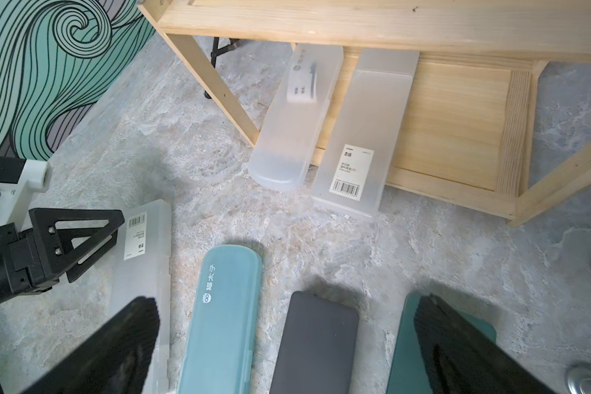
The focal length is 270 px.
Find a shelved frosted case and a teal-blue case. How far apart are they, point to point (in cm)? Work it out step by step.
Shelved frosted case: at (348, 185), depth ≈ 27.7 cm
Teal-blue case: at (222, 329), depth ≈ 28.8 cm
Difference in the image plane ≈ 19.5 cm
Depth difference = 28.8 - 27.7 = 1.1 cm
Total distance = sqrt(difference in the image plane^2 + depth difference^2) = sqrt(19.5^2 + 1.1^2) = 19.5 cm
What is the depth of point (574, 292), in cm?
23.2
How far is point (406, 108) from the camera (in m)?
0.300
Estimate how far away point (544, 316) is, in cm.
23.2
